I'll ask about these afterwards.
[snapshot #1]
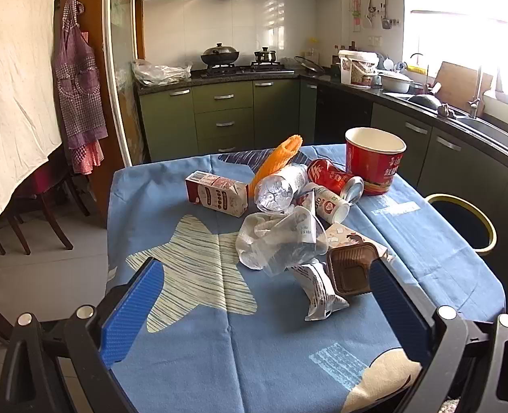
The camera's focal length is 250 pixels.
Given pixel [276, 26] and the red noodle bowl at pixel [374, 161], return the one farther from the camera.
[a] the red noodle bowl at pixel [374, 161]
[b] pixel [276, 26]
b
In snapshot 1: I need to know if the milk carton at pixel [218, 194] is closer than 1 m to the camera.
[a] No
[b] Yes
b
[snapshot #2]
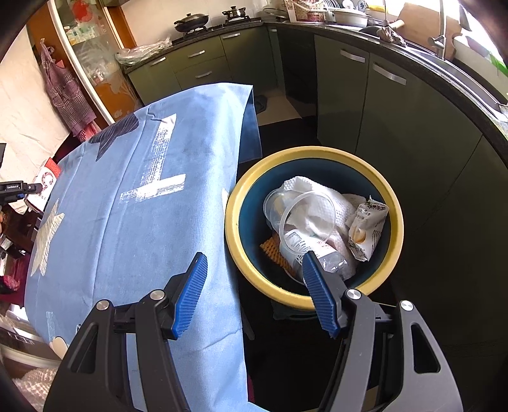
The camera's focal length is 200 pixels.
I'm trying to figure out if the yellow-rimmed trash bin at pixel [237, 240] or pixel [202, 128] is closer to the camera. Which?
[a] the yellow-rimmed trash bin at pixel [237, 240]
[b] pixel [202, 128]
a
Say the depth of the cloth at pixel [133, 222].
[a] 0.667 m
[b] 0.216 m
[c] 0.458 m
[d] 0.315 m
b
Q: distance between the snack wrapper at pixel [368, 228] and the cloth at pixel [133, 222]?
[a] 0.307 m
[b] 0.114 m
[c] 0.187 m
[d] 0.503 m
a
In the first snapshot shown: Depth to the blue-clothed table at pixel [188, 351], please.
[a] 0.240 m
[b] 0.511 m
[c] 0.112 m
a
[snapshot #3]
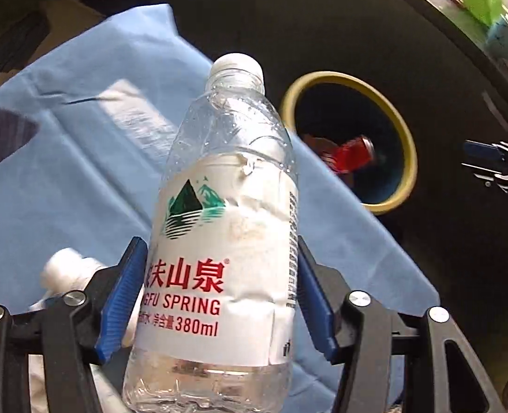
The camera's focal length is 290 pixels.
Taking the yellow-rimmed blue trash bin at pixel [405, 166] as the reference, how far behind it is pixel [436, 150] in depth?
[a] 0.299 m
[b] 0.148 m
a
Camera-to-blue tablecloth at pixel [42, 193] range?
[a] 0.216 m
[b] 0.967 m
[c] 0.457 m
a
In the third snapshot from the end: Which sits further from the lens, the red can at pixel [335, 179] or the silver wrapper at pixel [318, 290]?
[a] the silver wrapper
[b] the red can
b
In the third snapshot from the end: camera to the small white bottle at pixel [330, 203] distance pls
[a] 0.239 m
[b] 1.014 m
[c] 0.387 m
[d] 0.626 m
c
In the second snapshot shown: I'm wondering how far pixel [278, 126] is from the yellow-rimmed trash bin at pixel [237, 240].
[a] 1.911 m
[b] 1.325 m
b
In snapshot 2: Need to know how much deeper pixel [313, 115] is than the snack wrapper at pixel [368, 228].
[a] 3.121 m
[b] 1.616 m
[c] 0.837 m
c
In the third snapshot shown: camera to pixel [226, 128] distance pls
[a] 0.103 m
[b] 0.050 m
a
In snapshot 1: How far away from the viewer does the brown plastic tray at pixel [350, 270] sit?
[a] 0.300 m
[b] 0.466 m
a
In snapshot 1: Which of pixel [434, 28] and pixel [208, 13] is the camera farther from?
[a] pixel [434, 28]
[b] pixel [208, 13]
b
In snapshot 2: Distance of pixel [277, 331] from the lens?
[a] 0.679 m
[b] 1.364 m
a
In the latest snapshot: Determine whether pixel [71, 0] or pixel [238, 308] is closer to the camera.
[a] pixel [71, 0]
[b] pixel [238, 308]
b
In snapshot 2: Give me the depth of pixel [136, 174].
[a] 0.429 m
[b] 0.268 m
b
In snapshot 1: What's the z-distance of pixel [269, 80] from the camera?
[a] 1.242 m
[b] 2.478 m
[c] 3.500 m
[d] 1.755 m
d
